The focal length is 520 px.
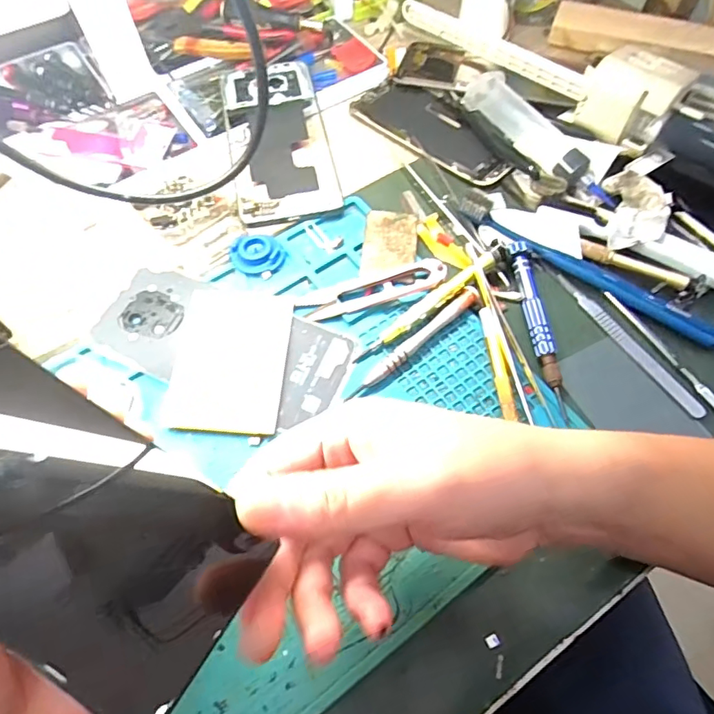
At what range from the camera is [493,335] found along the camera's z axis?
31.5 cm

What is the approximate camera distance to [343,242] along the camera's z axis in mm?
363

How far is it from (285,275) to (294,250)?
0.072 ft

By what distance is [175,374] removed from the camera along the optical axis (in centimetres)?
31.5

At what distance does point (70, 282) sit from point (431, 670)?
0.332 m

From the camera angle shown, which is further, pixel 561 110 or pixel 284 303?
pixel 561 110

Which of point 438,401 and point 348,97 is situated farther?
point 348,97

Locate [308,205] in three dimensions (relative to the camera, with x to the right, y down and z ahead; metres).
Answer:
(-0.035, -0.108, 0.369)

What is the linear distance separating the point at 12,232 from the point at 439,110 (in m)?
0.348

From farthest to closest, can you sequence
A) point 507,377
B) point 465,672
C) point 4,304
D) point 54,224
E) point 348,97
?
point 348,97 → point 54,224 → point 4,304 → point 507,377 → point 465,672

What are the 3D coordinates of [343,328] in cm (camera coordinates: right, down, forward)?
(-0.9, -1.8, 33.1)

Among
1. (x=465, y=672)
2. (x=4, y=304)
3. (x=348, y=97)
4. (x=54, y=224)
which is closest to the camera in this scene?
(x=465, y=672)

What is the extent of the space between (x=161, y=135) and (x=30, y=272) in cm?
14.4

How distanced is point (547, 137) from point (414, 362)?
0.671 feet

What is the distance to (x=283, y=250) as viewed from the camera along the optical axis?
35.5 cm

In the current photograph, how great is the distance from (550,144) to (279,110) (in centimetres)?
21.2

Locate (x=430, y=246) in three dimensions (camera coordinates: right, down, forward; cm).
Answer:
(5.1, -7.7, 36.1)

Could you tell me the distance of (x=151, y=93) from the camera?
1.427ft

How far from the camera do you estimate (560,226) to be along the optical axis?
35.5cm

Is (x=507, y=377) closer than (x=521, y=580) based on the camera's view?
No

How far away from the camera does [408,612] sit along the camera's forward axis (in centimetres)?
25.3

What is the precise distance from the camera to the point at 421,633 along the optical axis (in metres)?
0.251

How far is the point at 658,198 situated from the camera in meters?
0.348
